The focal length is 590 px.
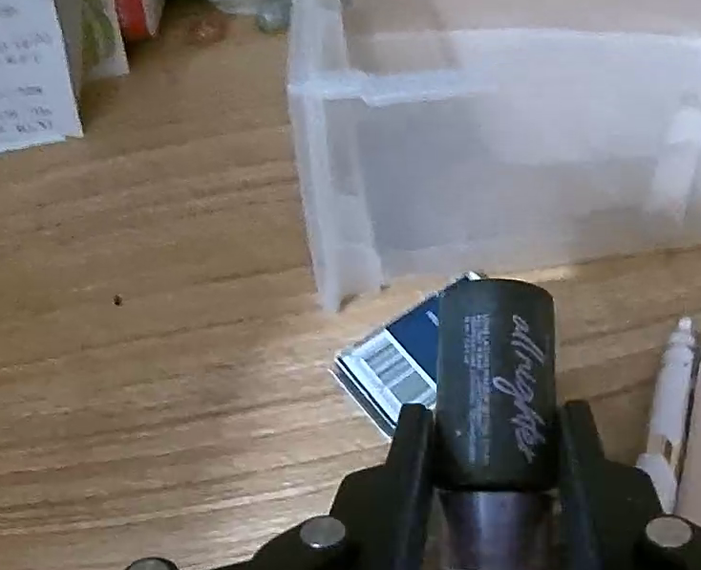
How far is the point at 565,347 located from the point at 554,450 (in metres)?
0.060

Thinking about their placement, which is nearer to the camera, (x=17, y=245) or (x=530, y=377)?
(x=530, y=377)

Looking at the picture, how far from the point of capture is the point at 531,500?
10.2 cm

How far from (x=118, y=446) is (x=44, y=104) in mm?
152

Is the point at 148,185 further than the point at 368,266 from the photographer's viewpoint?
Yes

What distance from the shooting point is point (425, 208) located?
145mm

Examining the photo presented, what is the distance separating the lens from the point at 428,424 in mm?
112

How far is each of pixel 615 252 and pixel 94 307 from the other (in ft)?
0.560

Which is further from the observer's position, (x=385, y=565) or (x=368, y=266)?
(x=368, y=266)

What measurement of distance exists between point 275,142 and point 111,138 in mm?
75

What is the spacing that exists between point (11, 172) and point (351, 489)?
21.4 cm

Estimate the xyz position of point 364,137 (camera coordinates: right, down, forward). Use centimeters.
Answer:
(0.2, -3.1, 12.0)

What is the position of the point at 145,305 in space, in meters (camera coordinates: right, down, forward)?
(-0.065, 0.006, 0.178)

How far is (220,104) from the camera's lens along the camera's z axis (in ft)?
0.780

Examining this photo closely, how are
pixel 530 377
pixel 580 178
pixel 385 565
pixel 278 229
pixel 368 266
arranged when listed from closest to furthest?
1. pixel 385 565
2. pixel 530 377
3. pixel 580 178
4. pixel 368 266
5. pixel 278 229

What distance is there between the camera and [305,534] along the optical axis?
0.269 ft

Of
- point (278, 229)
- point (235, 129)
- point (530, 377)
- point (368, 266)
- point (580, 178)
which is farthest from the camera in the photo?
point (235, 129)

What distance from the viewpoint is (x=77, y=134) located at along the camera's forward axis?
0.232 meters

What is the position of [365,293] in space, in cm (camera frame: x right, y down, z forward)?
(0.4, 0.2, 17.3)

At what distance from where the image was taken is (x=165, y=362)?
6.52 inches

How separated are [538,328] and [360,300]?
0.069 metres

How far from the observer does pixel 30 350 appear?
0.559 feet

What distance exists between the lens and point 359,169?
0.423ft
